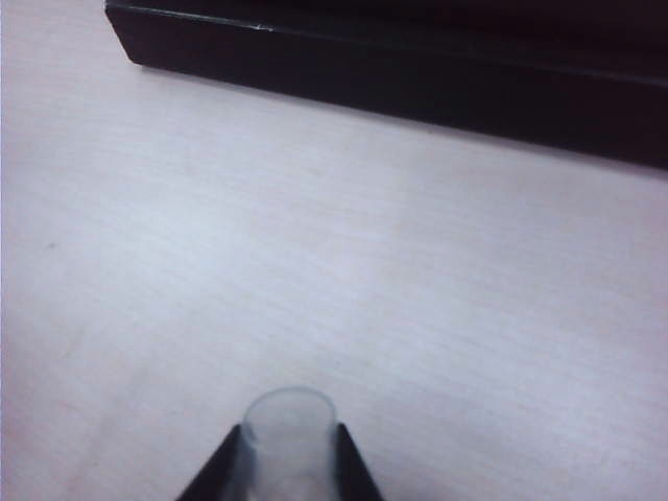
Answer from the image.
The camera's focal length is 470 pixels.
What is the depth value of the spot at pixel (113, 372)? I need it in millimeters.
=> 140 mm
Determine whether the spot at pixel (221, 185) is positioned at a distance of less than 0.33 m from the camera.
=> Yep
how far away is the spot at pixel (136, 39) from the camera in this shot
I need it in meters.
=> 0.189 m
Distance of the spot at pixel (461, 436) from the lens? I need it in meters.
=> 0.114 m
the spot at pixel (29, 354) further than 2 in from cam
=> Yep
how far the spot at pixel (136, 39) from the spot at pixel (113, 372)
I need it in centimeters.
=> 13.0 cm
